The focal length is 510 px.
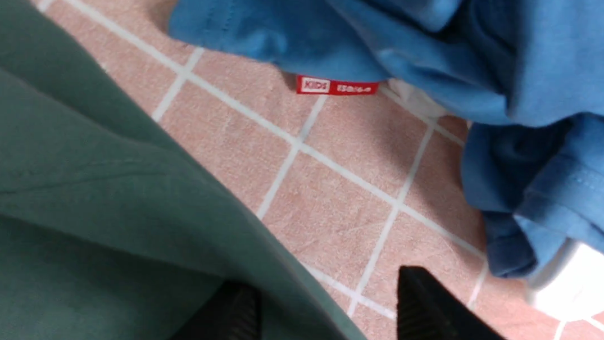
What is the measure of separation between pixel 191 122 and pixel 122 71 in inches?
1.04

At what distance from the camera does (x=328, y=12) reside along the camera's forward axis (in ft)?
0.541

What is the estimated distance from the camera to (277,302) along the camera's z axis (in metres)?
0.113

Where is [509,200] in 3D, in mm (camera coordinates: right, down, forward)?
(72, 10, 175)

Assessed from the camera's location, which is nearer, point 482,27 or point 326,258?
point 482,27

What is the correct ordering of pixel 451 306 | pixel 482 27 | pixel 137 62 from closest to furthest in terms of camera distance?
1. pixel 451 306
2. pixel 482 27
3. pixel 137 62

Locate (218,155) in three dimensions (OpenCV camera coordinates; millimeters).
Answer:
(-28, -5, 170)

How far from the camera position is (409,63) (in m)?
0.151

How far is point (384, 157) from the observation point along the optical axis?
0.192 metres

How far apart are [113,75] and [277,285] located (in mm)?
93

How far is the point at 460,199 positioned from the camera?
0.200 m

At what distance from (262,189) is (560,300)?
111 millimetres

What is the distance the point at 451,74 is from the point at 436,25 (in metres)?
0.015

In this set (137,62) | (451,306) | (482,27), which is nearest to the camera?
(451,306)

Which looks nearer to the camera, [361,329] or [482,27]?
[482,27]

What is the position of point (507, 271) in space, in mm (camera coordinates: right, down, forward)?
(74, 37, 183)

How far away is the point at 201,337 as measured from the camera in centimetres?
8.5

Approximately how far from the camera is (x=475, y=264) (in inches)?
7.84

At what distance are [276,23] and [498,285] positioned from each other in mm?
132

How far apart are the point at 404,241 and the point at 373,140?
0.040m

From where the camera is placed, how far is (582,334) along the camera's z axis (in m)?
0.214

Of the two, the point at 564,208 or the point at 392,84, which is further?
the point at 392,84

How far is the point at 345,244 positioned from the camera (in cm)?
18.2
